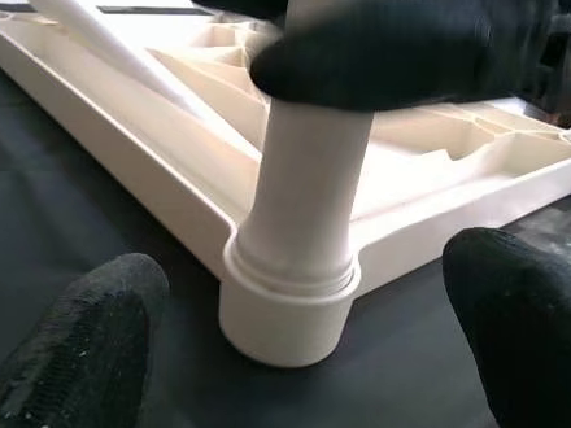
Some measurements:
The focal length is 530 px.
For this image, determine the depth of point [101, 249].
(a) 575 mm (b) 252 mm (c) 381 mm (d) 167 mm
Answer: (b)
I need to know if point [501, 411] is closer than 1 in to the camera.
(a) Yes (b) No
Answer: (b)
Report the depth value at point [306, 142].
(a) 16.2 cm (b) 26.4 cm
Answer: (a)
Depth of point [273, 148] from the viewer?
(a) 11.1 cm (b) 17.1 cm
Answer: (b)
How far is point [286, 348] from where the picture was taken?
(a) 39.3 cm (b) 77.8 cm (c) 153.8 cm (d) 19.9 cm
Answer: (d)
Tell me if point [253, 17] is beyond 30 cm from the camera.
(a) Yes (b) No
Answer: (b)
